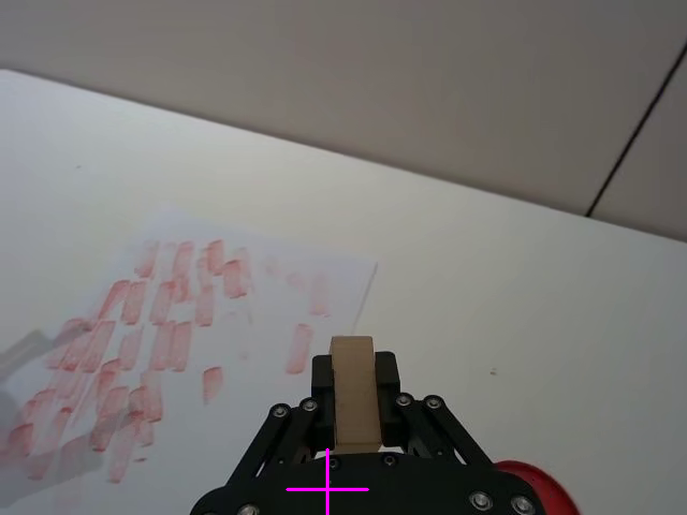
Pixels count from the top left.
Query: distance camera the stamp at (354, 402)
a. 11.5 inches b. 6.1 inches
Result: b. 6.1 inches
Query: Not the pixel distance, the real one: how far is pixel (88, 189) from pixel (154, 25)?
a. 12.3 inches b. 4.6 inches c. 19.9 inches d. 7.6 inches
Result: d. 7.6 inches
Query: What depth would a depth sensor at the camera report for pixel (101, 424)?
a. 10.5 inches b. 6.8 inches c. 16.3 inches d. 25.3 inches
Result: a. 10.5 inches
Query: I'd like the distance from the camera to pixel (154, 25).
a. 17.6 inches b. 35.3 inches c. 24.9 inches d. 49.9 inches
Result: a. 17.6 inches
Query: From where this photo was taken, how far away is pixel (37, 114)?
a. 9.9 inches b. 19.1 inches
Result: b. 19.1 inches
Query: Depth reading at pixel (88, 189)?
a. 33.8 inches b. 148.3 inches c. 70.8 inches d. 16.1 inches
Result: d. 16.1 inches
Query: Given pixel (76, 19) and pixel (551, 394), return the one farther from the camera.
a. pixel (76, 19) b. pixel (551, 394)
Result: a. pixel (76, 19)
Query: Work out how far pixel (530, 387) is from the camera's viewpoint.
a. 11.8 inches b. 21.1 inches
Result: a. 11.8 inches
